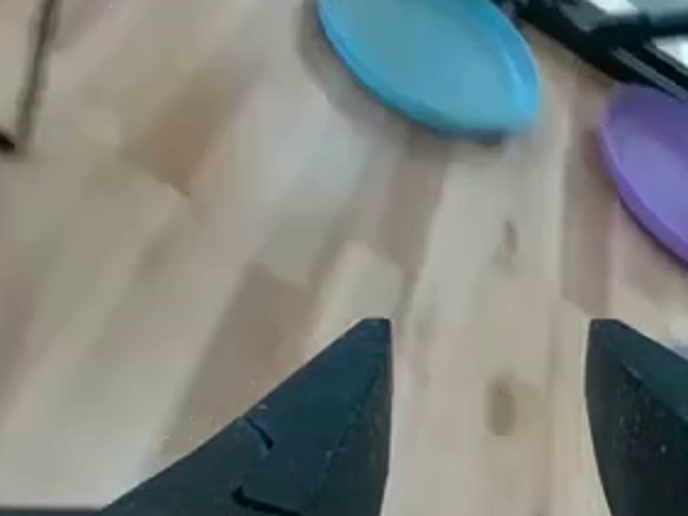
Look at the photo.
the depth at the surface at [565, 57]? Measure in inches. about 27.1 inches
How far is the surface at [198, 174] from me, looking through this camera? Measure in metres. about 0.417 metres
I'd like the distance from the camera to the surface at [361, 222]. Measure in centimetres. about 44.9 centimetres
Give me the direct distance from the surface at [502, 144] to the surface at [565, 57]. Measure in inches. about 7.3 inches
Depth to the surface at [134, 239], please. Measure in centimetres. about 37.8 centimetres
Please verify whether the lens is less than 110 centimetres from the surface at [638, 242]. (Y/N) Y
